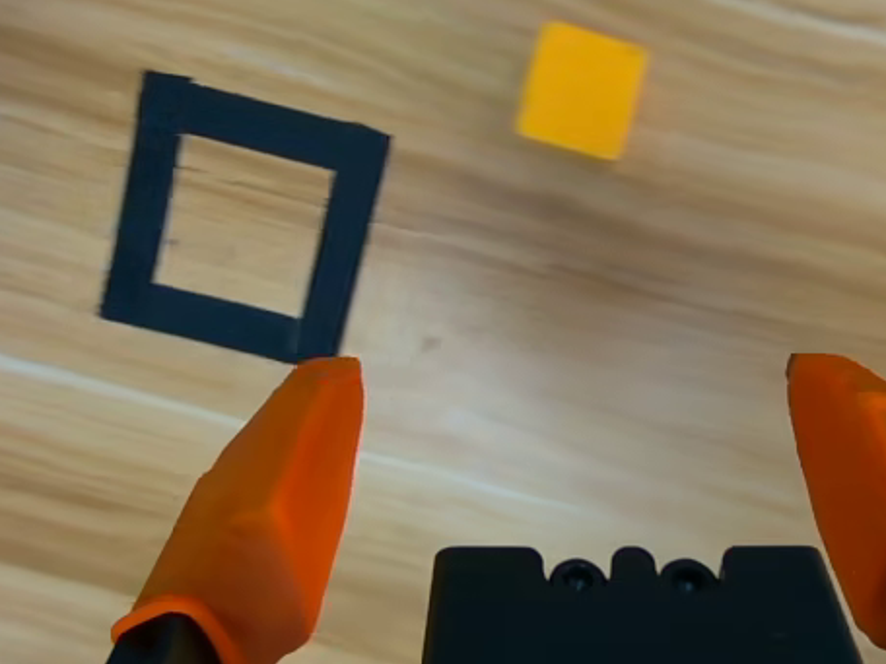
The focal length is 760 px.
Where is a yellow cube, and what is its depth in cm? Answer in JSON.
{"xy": [581, 88], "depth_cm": 27.0}
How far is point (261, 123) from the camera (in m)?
0.304
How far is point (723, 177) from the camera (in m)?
0.306
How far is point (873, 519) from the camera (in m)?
0.113
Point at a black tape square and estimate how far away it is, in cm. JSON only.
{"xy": [177, 107], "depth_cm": 30.3}
